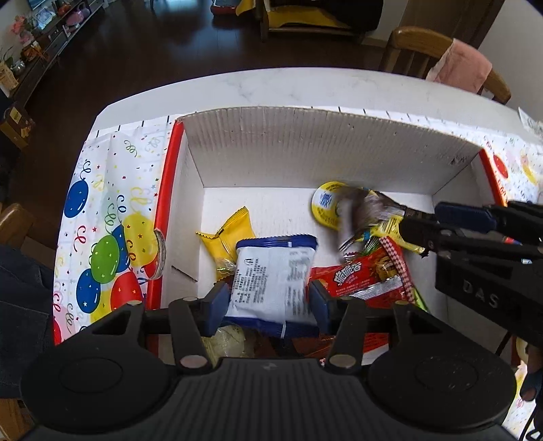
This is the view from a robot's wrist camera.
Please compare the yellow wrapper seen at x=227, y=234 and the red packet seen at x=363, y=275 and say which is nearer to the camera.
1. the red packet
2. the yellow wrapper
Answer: 1
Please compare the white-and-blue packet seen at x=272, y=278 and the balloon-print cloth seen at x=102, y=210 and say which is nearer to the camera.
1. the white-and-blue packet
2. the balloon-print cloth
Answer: 1
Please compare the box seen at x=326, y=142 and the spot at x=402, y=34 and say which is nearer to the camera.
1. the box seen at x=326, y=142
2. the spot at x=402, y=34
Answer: 1
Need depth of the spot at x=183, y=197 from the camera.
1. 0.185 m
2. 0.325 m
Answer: 1
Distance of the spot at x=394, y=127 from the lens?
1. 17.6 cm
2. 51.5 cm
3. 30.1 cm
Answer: 1
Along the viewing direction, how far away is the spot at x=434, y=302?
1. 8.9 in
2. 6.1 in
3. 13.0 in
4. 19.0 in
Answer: 1
